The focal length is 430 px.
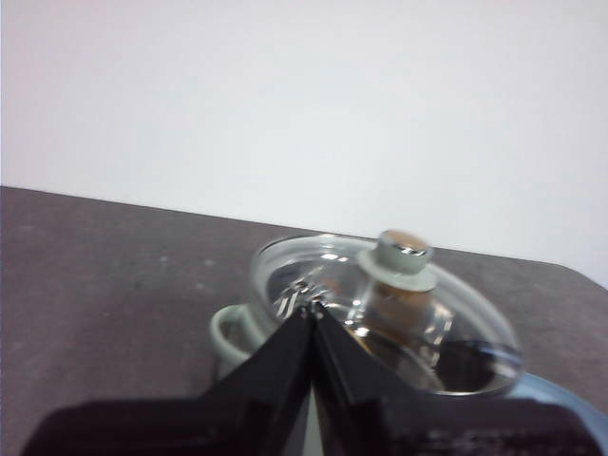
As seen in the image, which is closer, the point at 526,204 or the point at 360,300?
the point at 360,300

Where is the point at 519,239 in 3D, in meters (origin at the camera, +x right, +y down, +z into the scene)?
(0.512, 0.028, 1.067)

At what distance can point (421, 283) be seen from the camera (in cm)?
34.9

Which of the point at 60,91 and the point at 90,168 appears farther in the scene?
the point at 90,168

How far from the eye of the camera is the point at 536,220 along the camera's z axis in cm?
104.8

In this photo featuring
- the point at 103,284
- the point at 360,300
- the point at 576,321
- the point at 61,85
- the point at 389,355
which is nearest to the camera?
the point at 360,300

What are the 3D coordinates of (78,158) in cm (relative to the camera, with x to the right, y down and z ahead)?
(-38.8, -11.8, 72.2)

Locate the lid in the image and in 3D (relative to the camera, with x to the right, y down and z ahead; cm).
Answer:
[385, 318], at (6.6, 8.1, 38.6)

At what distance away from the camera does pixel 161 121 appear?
0.731 metres

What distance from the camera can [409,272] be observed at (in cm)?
35.1

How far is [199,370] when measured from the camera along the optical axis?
0.432 meters

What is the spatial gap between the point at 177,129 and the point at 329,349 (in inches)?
28.21

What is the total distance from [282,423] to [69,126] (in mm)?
752

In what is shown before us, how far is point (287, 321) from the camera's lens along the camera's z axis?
0.377 ft

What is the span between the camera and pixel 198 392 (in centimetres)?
40.4

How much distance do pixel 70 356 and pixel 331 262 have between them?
0.261 metres

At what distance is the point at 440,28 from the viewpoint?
765 millimetres

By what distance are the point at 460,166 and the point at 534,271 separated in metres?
0.331
